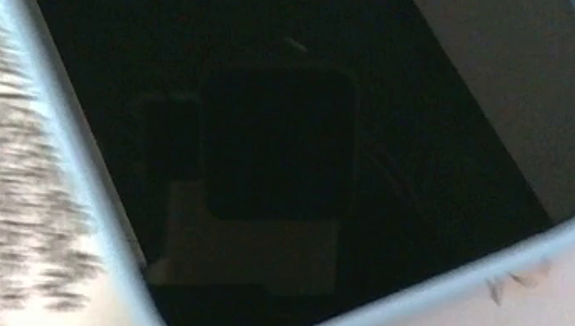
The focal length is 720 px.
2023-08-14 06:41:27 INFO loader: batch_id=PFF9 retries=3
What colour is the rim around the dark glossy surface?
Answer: Light blue
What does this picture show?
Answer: A blurry close-up of a dark, glossy screen with a light-blue edge, with faint reflections on its surface.
Estimate the distance from the camera to the phone at [293, 96]. Give it in millimetres. Use a full sentence.
Answer: The estimated depth of the phone at [293, 96] from the camera is 109 mm.
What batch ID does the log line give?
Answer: PFF9
Compute the norm of the vector from point [347, 172] to the phone at [293, 96]. Give it in millimetres. Use a full sentence.
Answer: The phone at [293, 96] lies at a distance from point [347, 172] of about 14 mm.
